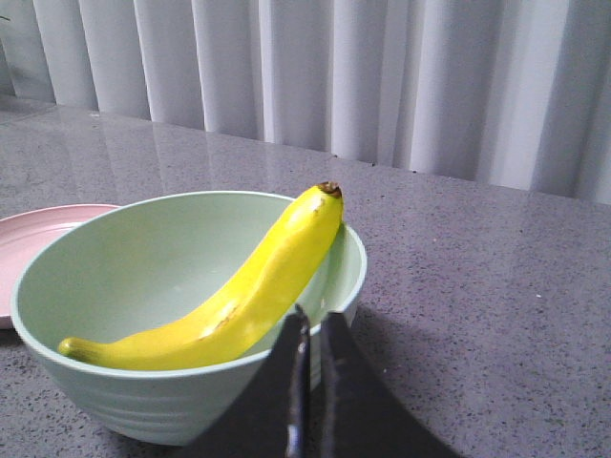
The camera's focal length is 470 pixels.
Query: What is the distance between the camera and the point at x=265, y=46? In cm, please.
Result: 72.6 cm
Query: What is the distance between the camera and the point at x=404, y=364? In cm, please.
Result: 32.6 cm
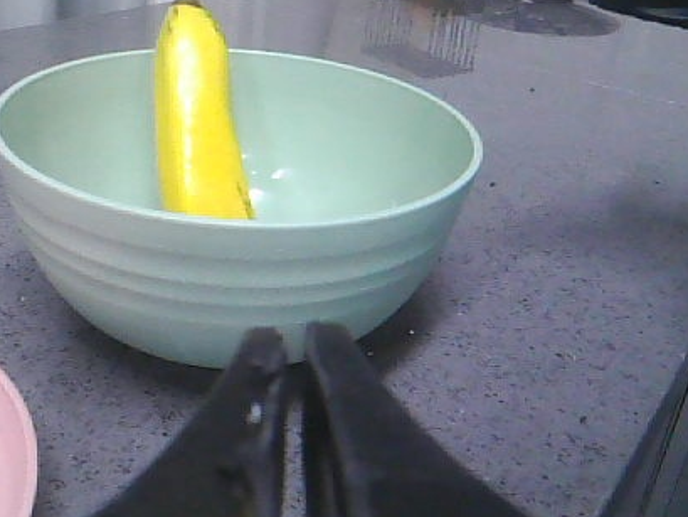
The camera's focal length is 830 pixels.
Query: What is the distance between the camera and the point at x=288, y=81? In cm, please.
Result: 43.1 cm
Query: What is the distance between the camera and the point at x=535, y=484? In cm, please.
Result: 31.5 cm
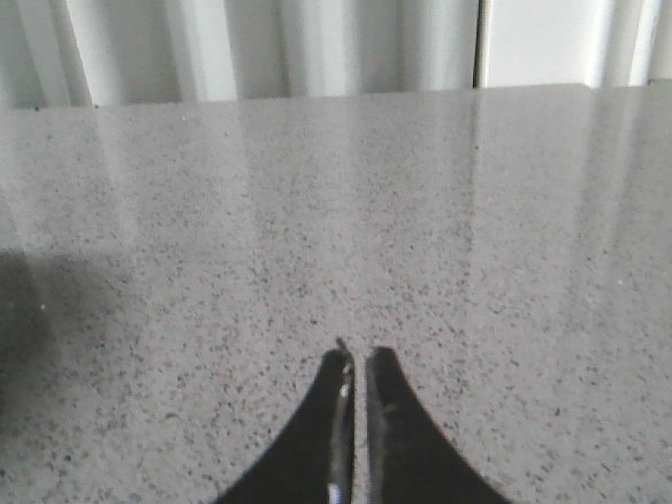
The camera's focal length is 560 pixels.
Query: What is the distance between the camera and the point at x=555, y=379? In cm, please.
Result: 22.0 cm
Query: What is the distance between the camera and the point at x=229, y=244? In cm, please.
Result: 33.4 cm
